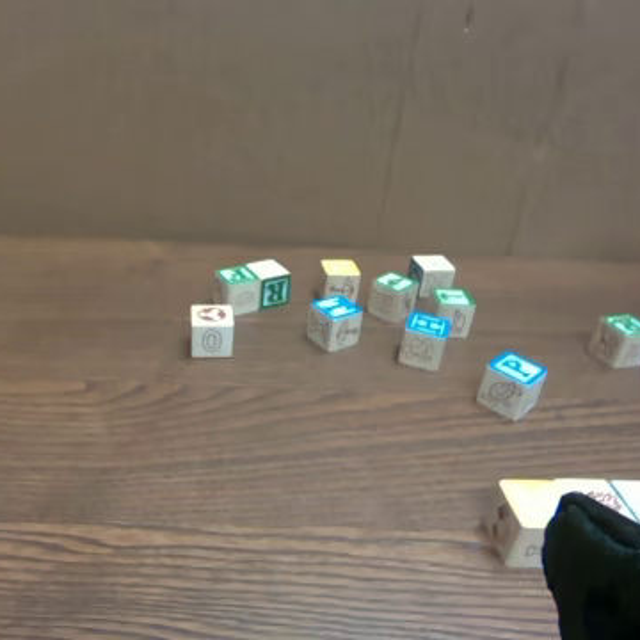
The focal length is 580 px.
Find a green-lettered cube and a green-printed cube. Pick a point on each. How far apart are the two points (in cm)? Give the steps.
Green-lettered cube: pixel (623, 340), depth ≈ 43.3 cm
Green-printed cube: pixel (454, 303), depth ≈ 46.0 cm
Offset across the image ≈ 12.3 cm
Depth offset = 46.0 - 43.3 = 2.7 cm
Total distance = √(offset across the image² + depth offset²) = √(12.3² + 2.7²) = 12.6 cm
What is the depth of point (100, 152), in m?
0.584
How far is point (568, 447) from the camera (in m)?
0.365
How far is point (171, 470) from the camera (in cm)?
33.3
